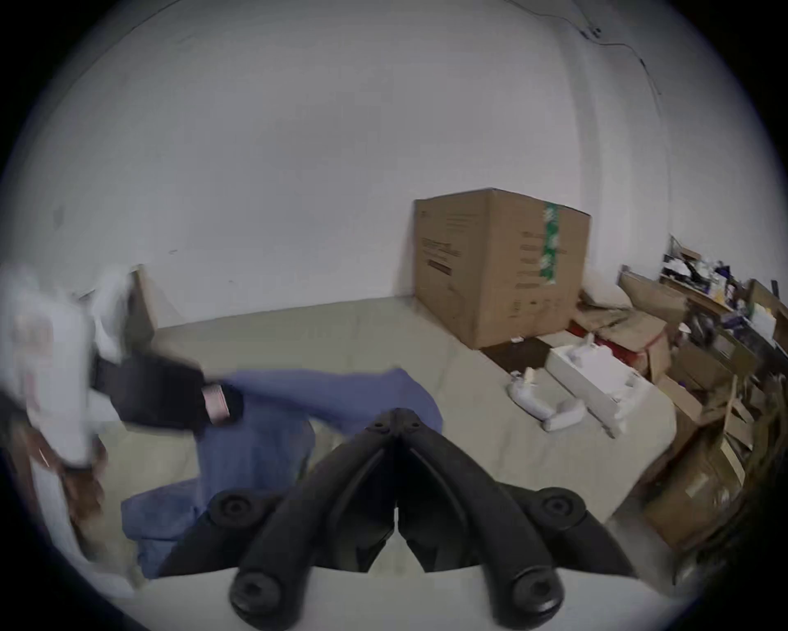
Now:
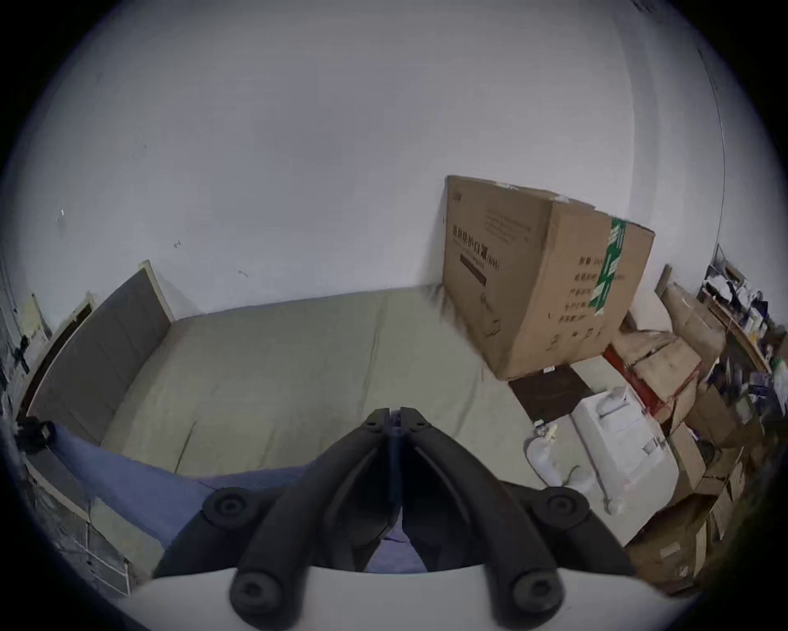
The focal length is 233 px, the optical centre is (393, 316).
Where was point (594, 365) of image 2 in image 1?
[559, 336]
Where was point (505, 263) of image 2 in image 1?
[462, 249]
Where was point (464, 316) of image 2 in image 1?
[435, 311]
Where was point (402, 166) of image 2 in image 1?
[376, 192]
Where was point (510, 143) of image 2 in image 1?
[464, 171]
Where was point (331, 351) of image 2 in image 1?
[316, 339]
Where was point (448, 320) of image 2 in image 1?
[421, 316]
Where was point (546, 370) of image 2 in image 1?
[514, 340]
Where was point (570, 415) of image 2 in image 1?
[544, 368]
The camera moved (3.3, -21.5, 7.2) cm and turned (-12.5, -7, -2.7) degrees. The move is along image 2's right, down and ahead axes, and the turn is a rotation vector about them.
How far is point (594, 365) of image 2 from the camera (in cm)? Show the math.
Same point in image 1: (559, 336)
Lens distortion: too large to triangulate
Depth: about 61.5 cm
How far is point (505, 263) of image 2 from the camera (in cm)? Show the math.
Same point in image 1: (462, 249)
Lens distortion: too large to triangulate
Depth: about 54.8 cm
